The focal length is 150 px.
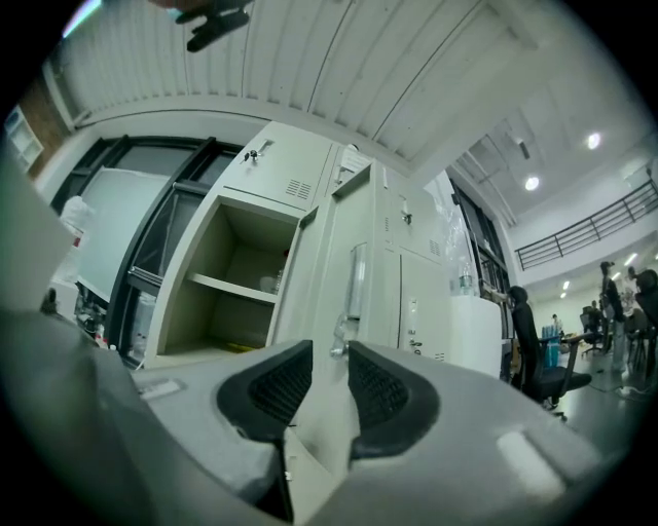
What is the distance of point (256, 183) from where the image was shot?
0.406m

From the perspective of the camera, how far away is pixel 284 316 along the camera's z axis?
320 millimetres

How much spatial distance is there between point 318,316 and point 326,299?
0.029 m

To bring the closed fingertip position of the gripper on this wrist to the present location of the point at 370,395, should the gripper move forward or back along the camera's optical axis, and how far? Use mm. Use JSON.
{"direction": "back", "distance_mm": 32}

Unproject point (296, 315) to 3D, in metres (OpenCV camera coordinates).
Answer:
(-0.054, 0.088, 0.250)

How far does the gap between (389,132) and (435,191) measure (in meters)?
1.058

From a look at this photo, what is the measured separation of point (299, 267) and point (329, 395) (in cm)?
24.6

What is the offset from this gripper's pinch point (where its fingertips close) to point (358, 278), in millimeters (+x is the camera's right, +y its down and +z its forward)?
(39, -36, 62)

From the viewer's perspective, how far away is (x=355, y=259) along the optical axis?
186 mm

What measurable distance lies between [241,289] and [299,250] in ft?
0.594

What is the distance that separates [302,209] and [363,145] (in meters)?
1.509

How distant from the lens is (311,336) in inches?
8.39

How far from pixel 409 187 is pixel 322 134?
1166 mm

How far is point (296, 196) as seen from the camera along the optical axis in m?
0.437

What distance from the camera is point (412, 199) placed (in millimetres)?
649

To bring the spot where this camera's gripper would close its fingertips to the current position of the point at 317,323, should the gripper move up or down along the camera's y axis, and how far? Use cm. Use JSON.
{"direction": "down", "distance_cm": 3.3}

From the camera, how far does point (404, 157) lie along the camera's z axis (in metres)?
1.534

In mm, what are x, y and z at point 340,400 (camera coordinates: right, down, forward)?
(12, 140, 128)

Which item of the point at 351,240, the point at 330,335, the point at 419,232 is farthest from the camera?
the point at 419,232

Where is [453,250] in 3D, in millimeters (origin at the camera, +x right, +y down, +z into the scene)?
(696, -75, 729)

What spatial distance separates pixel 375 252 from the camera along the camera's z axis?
15.3 centimetres

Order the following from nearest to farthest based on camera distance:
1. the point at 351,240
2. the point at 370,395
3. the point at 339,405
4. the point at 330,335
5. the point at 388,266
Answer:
the point at 370,395, the point at 339,405, the point at 330,335, the point at 351,240, the point at 388,266

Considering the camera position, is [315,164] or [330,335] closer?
[330,335]

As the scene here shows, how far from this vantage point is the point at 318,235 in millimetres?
283

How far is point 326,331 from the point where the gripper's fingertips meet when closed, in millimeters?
92

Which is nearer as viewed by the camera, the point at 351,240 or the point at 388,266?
the point at 351,240

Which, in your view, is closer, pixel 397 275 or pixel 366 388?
pixel 366 388
